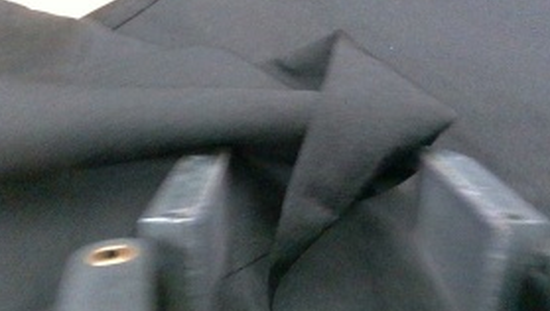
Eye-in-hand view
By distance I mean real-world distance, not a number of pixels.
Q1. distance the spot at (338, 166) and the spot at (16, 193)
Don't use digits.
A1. Four inches.

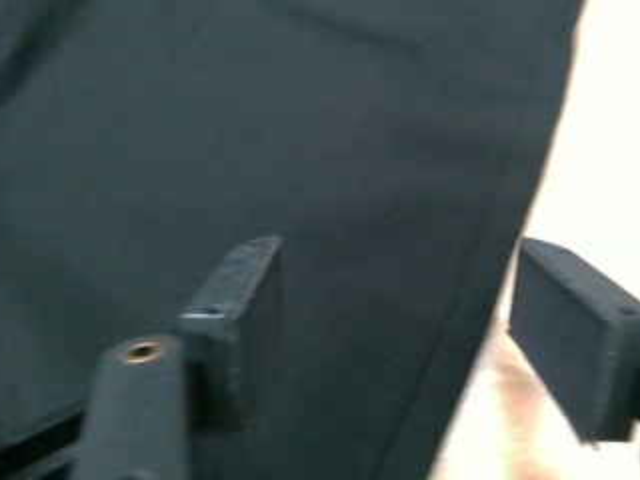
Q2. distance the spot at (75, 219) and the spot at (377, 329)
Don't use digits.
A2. Five inches.

